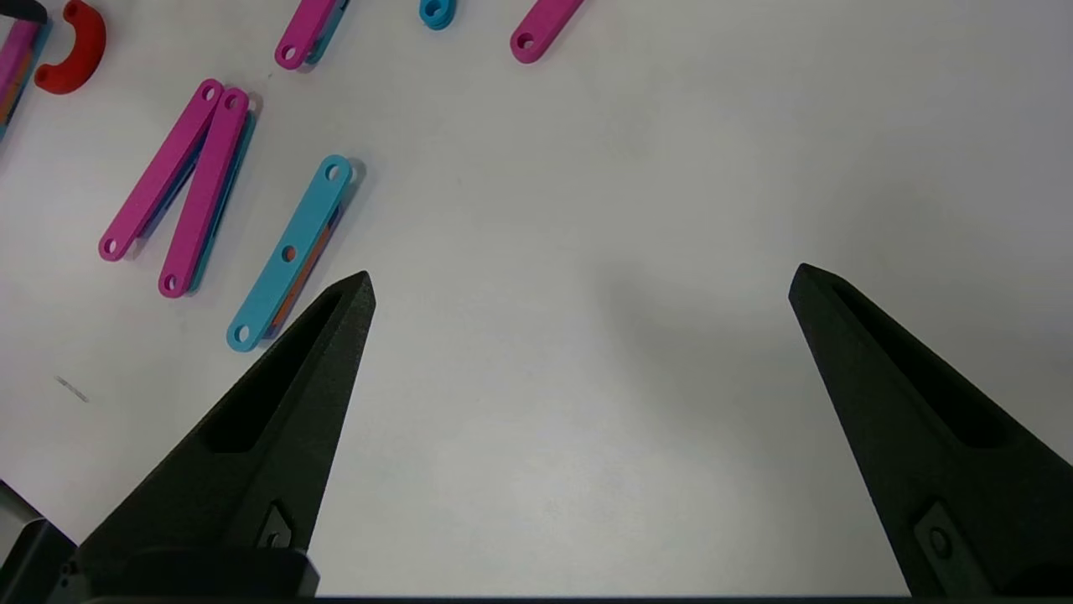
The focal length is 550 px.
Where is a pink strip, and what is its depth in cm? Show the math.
Pixel: (188, 131)
Endpoints: (105, 259), (219, 83)
Size in pixels = √((219 - 105)² + (259 - 83)²) = 210 px
Actual size ≈ 12.8 cm
Depth = focal length · actual size / size in pixels = 550 · 12.8 / 210 = 33.5 cm
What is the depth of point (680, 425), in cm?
23.6
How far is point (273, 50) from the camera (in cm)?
33.3
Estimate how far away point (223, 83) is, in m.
0.34
